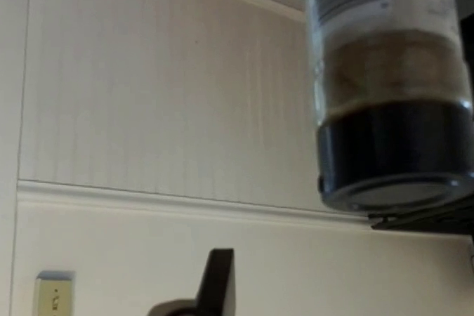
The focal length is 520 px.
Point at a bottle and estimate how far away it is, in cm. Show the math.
Location: (392, 90)
Edge pixels: (314, 82), (467, 70)
Apparent size = √((467 − 314)² + (82 − 70)²) = 153 px
Real size ≈ 4.2 cm
Depth = focal length × real size / apparent size = 520 × 4.2 / 153 = 14.3 cm
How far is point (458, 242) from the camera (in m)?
2.12
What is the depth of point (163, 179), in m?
1.43
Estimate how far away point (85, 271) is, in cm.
126.4
